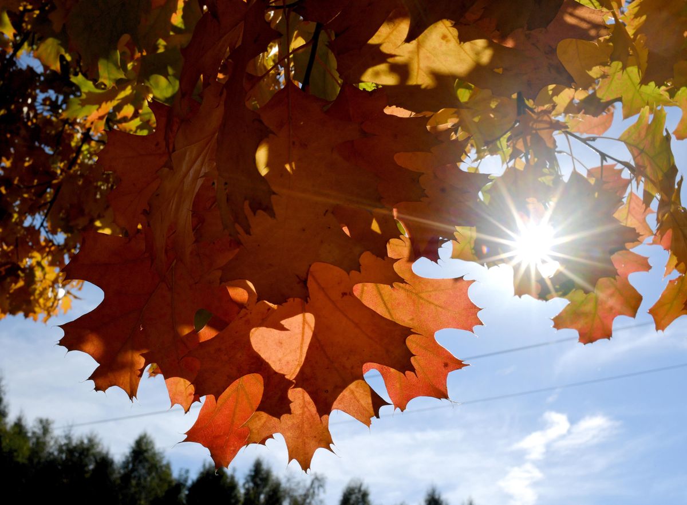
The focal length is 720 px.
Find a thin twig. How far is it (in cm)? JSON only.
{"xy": [312, 55], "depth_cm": 38.6}
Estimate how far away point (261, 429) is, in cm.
40.5
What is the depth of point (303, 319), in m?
0.38
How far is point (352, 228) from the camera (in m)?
0.35
